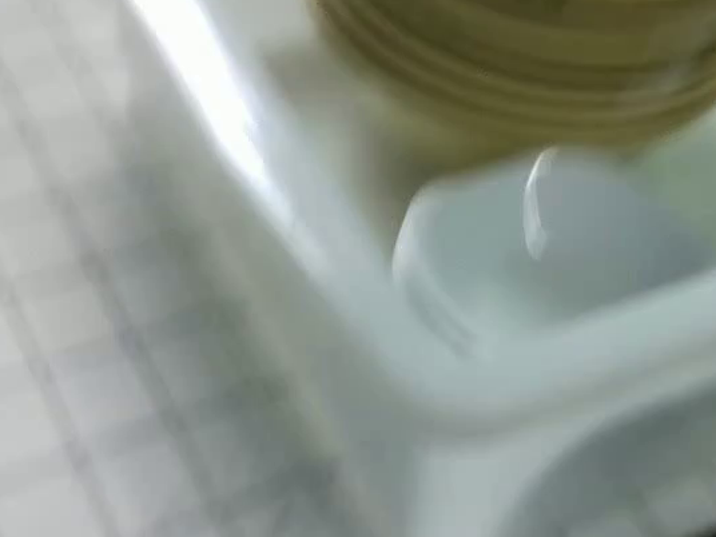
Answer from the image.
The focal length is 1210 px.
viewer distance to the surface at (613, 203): 20 inches
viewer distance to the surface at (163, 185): 24 inches
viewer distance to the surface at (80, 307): 21 inches
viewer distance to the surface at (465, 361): 14 inches
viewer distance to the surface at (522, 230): 20 inches
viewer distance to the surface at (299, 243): 15 inches
